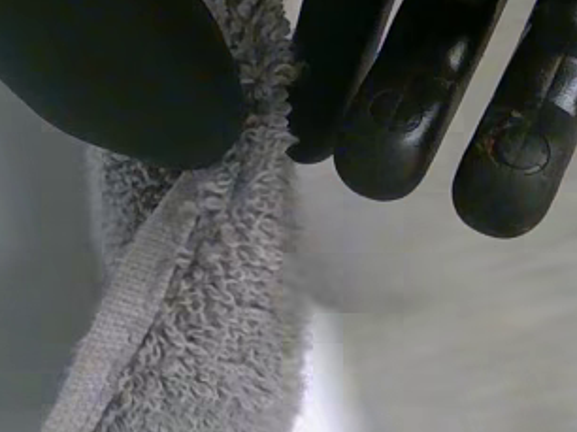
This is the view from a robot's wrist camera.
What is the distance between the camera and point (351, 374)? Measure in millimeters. About 623 mm.
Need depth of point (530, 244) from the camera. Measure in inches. About 22.3 in.
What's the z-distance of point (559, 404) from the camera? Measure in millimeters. About 548 mm.
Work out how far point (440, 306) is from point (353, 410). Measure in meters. About 0.114 m.
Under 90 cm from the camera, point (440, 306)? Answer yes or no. Yes.
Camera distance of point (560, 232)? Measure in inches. About 22.0 in.
